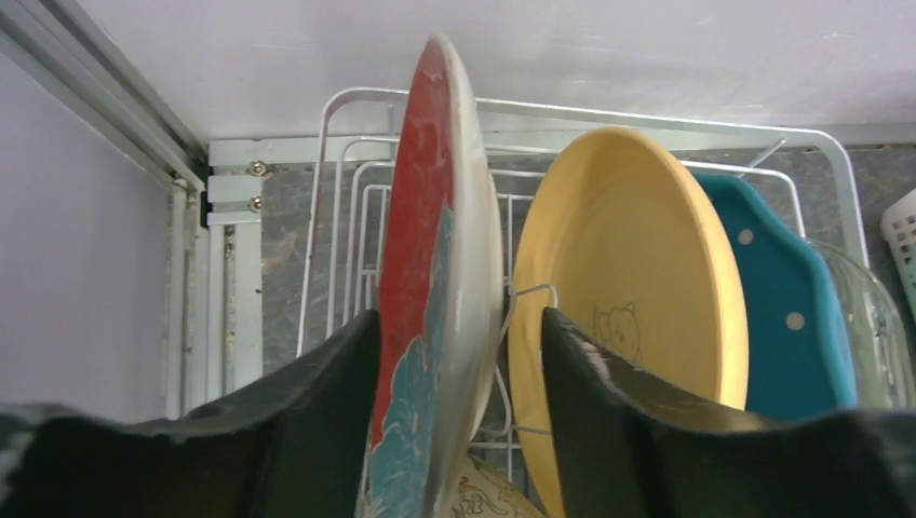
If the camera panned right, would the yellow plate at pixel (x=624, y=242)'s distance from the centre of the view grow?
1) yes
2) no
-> 2
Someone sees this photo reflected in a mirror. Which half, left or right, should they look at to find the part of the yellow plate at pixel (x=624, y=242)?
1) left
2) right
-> 1
